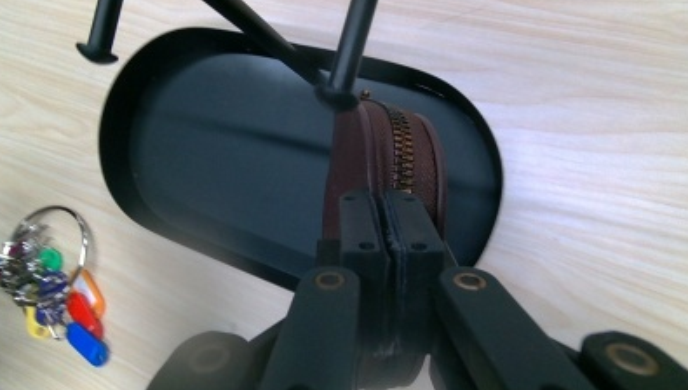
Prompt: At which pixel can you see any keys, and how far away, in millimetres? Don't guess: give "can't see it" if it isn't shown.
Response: x=49, y=279, 323mm

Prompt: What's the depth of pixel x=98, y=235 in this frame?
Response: 322mm

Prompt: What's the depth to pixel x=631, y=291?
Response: 211mm

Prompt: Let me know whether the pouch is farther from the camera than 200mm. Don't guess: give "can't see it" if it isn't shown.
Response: No

